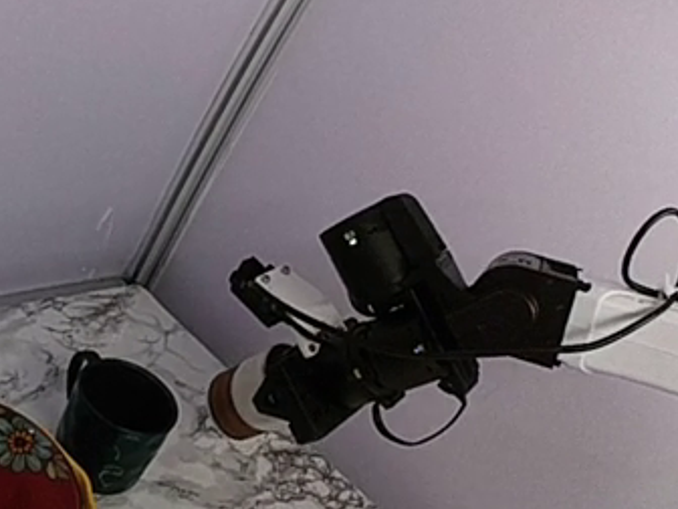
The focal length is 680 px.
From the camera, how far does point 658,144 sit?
63.0 centimetres

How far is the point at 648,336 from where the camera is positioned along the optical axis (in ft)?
1.26

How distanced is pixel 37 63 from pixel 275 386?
0.36m

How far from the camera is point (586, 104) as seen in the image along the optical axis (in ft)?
2.16

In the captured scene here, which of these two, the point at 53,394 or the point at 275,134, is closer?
the point at 53,394

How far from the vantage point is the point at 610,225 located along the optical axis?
2.151ft

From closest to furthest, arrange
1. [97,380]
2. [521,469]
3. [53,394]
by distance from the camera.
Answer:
1. [97,380]
2. [53,394]
3. [521,469]

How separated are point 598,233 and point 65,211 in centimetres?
56.5

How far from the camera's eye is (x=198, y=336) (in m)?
0.87

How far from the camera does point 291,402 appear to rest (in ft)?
1.61

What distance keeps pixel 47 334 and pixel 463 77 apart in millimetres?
519

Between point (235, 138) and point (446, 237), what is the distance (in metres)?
0.29

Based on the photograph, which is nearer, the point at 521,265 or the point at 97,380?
the point at 521,265

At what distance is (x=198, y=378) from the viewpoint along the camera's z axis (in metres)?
0.76

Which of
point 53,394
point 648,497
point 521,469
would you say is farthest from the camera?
point 521,469

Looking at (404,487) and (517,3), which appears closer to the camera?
(517,3)

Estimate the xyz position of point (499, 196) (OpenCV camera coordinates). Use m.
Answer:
(0.168, -0.062, 0.703)

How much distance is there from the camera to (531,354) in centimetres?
40.4

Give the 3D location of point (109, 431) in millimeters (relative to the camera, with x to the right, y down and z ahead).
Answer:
(-175, 134, 488)

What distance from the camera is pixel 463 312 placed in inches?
16.38

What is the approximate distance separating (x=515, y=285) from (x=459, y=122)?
35.2 cm

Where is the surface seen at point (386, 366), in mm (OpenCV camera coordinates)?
(32, 75, 453)

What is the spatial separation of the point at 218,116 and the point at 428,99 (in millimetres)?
258
